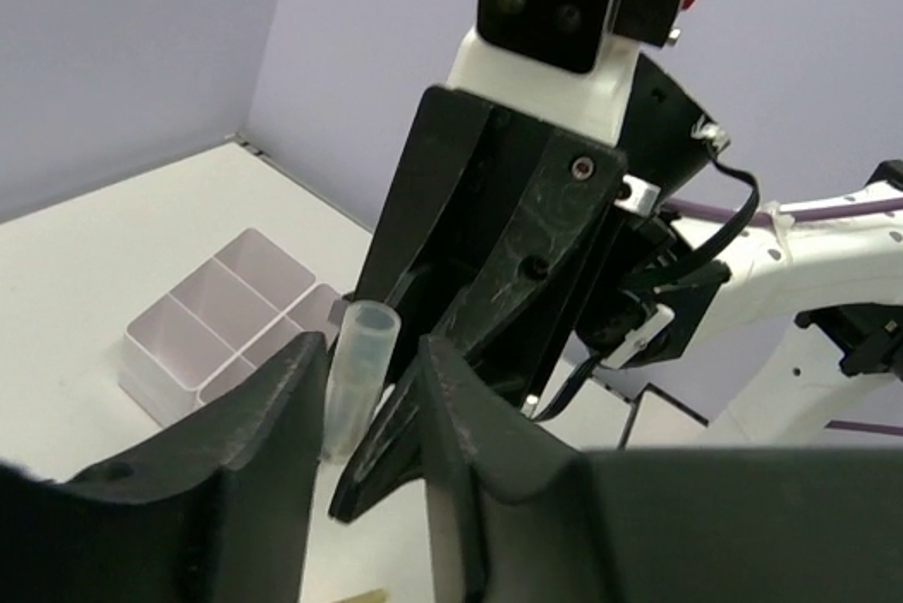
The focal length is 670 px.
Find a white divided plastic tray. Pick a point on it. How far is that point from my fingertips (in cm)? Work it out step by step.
Where the fingertips would meet: pixel (372, 346), depth ≈ 14.9 cm
White divided plastic tray: pixel (253, 298), depth ≈ 63.6 cm
Ahead = object depth − fingertip depth = 63.6 − 14.9 = 48.7 cm
Right of the fingertips ≈ -13.1 cm
Down from the fingertips ≈ 1.0 cm
Total distance = √(ahead² + right² + down²) = √(48.7² + (-13.1)² + 1.0²) = 50.4 cm
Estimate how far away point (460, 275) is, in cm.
21.3
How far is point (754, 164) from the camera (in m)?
0.740
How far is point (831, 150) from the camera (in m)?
0.698
